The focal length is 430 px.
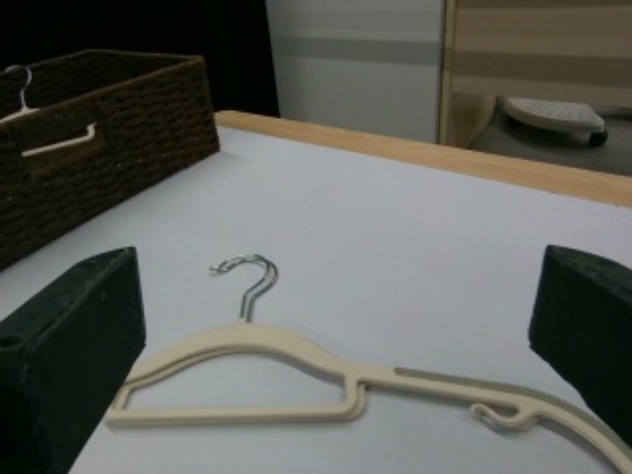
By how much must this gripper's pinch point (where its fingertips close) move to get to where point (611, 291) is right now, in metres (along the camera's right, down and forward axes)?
(0.048, 0.003, -0.036)

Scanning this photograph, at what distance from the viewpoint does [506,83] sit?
137.4cm

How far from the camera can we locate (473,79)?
142.5cm

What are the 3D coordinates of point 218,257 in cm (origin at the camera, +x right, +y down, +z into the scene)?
(-8.6, 1.8, 37.2)

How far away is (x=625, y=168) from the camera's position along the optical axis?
5.011 ft

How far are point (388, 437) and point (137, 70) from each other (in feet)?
1.821

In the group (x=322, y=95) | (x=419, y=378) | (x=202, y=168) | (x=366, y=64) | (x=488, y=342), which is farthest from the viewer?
(x=322, y=95)

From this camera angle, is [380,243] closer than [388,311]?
No

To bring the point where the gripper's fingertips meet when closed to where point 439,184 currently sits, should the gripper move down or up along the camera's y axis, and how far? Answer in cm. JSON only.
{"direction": "up", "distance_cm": 5.8}

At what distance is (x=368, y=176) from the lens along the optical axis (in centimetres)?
46.0

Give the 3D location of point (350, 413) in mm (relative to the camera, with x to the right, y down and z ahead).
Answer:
(19, 98, 238)

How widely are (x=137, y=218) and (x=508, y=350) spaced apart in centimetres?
36.2

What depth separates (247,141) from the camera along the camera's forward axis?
0.576 meters

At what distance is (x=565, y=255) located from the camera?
0.088 m

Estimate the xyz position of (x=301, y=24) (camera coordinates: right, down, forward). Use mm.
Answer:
(-55, -772, 1554)

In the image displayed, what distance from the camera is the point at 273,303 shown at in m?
0.319

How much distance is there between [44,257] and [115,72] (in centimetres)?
33.1

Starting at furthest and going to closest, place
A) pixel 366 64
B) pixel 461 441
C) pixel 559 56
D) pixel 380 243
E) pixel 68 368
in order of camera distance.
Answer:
pixel 366 64
pixel 559 56
pixel 380 243
pixel 461 441
pixel 68 368

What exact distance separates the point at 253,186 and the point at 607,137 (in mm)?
1724

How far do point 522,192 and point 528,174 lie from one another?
0.254ft

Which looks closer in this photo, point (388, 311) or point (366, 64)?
point (388, 311)

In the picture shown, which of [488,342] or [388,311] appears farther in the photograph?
[388,311]

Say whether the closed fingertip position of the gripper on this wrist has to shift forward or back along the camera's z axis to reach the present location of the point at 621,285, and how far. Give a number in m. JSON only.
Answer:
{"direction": "back", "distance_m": 0.036}

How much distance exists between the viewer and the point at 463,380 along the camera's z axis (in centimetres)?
24.8

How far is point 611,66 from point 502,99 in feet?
2.675

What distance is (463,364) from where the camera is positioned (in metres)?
0.260

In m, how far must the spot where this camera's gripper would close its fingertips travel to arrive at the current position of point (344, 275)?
0.227
